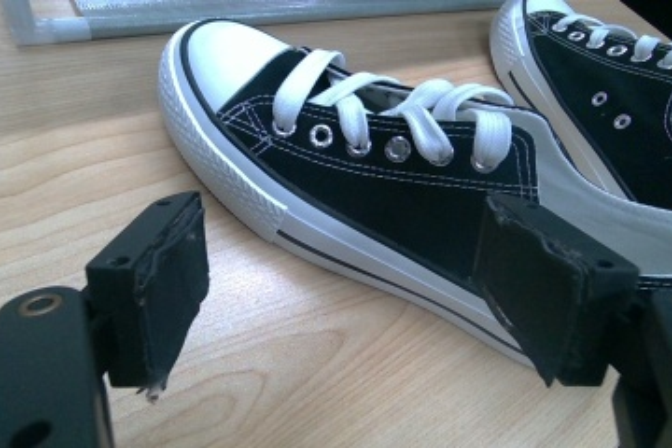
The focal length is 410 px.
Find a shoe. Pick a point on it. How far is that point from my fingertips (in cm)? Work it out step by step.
Where the fingertips would meet: pixel (335, 206), depth ~ 10.8 cm
Shoe: pixel (353, 163), depth ~ 16.1 cm
Ahead = object depth - fingertip depth = 16.1 - 10.8 = 5.3 cm
Right of the fingertips ~ 1.0 cm
Down from the fingertips ~ -2.0 cm
Distance = sqrt(ahead**2 + right**2 + down**2) = sqrt(5.3**2 + 1.0**2 + (-2.0)**2) = 5.8 cm
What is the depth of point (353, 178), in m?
0.16
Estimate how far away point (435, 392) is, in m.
0.17
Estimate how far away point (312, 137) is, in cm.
16.3
